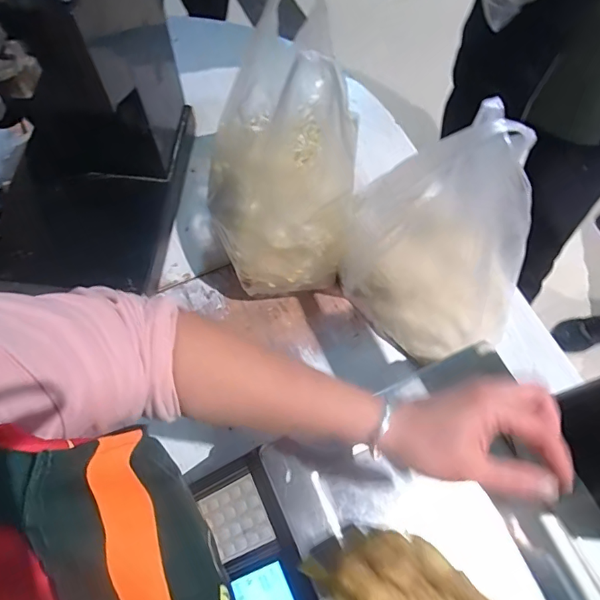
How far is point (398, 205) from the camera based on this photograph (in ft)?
1.721

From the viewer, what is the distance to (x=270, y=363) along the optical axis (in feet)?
1.174

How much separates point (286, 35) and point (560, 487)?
0.512 meters

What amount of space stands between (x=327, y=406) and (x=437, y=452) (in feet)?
0.277

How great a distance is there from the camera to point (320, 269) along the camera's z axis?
63.8cm

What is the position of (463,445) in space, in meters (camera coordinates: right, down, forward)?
(0.113, 0.101, 0.321)

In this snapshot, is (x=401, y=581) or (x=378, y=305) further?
(x=378, y=305)

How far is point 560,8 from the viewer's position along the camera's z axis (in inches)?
26.95

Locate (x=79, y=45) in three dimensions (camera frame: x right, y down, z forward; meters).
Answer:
(-0.207, -0.239, 0.432)

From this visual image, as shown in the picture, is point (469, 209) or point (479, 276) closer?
point (469, 209)

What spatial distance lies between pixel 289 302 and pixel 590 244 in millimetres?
1300

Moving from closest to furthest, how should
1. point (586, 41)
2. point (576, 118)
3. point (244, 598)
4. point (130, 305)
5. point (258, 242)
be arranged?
point (130, 305) → point (244, 598) → point (258, 242) → point (586, 41) → point (576, 118)

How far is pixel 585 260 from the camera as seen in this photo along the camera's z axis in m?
1.569

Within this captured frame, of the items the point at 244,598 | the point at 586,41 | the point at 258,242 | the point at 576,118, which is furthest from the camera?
the point at 576,118

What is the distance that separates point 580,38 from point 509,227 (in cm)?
35.9

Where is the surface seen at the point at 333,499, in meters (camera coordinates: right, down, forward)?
(0.034, 0.201, 0.464)

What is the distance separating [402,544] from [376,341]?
34.0 cm

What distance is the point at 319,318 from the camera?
69.9cm

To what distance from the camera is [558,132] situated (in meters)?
0.832

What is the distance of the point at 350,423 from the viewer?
0.351 m

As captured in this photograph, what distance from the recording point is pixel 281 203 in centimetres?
58.3

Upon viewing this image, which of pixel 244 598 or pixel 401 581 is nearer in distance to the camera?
pixel 401 581

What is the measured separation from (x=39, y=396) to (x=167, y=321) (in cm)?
11.7
